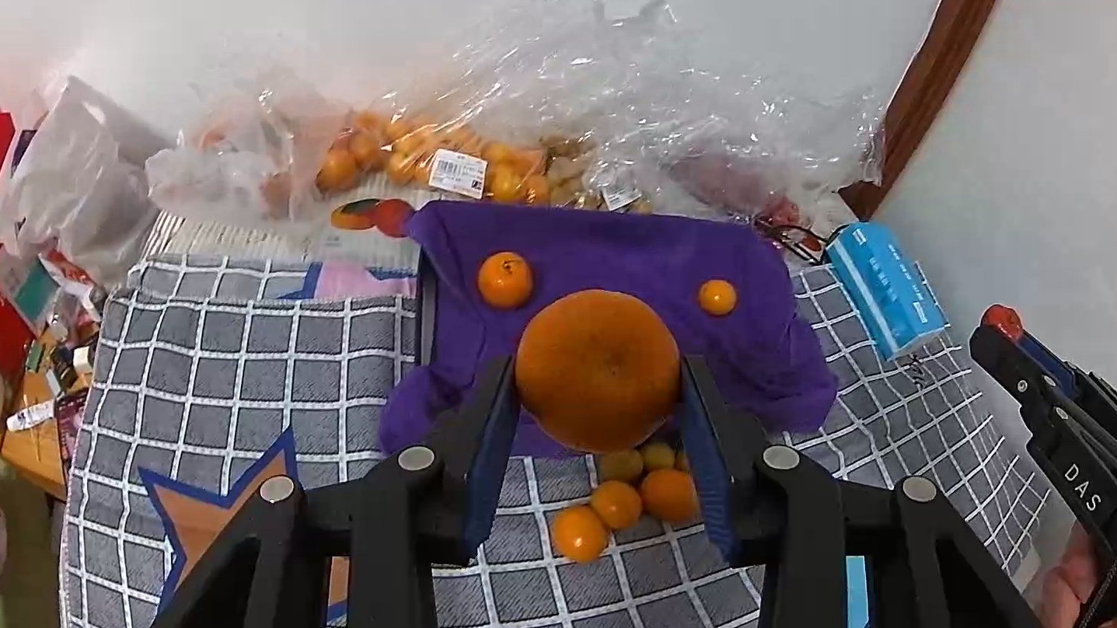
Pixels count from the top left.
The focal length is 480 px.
> To set a cup down as far from the purple towel at (766, 360) as possible, which side of the image should it go on, left or right?
left
> If I add a logo on one half, which half keeps it off the part of the purple towel at (766, 360), left or right?
left
